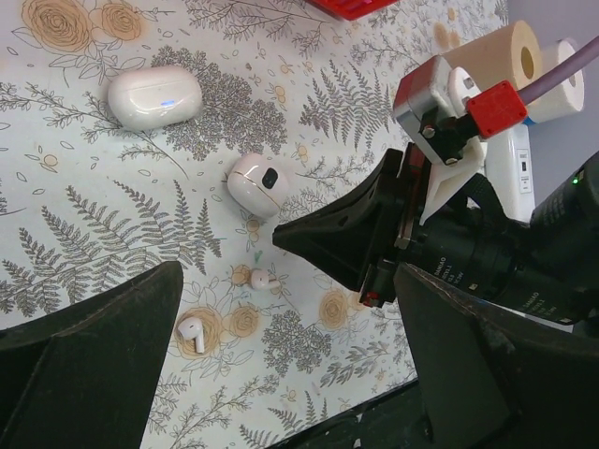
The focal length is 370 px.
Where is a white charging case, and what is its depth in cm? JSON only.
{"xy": [148, 98], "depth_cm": 24.8}
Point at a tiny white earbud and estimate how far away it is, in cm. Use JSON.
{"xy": [190, 327], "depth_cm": 27.4}
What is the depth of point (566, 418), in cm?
6.0
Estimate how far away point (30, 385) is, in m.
0.07
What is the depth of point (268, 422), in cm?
32.4
